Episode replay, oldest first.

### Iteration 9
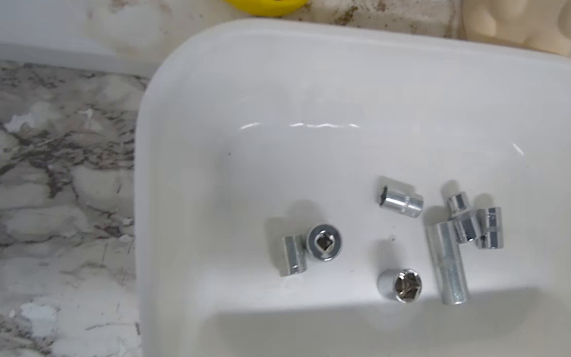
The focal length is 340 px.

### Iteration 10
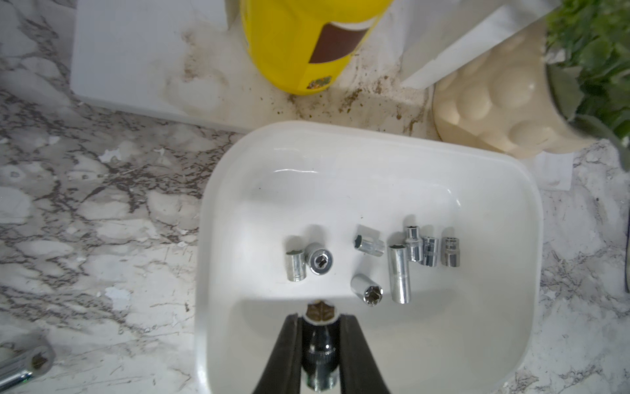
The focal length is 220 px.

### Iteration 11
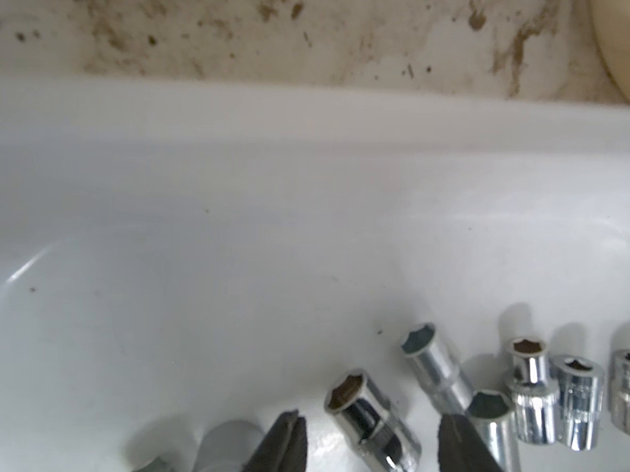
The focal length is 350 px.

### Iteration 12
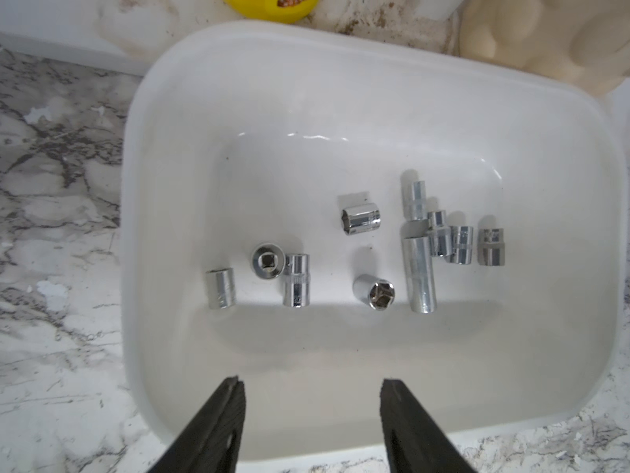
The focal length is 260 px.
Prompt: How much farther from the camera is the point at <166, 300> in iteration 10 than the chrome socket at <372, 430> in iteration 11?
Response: 56 mm.

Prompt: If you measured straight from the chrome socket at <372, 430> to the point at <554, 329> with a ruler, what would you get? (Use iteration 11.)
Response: 72 mm.

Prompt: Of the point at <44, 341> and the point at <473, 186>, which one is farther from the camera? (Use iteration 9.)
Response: The point at <473, 186>.

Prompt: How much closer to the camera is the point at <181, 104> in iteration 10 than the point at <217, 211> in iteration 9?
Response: 56 mm.

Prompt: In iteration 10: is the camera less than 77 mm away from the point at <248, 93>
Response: No.

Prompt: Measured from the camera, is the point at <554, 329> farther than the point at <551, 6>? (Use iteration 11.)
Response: Yes.

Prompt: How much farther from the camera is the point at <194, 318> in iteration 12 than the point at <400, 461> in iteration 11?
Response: 53 mm.

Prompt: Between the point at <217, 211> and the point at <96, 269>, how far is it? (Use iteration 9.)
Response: 65 mm.

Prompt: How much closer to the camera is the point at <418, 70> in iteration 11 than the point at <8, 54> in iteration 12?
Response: 44 mm.

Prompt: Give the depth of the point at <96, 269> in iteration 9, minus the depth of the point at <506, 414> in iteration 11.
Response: 86 mm.

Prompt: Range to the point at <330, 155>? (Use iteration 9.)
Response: 210 mm.

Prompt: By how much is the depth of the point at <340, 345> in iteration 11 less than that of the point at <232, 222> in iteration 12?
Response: 51 mm.

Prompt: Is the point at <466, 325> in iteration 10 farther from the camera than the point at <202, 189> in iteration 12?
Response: Yes.

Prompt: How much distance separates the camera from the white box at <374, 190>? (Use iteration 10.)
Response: 200 mm.

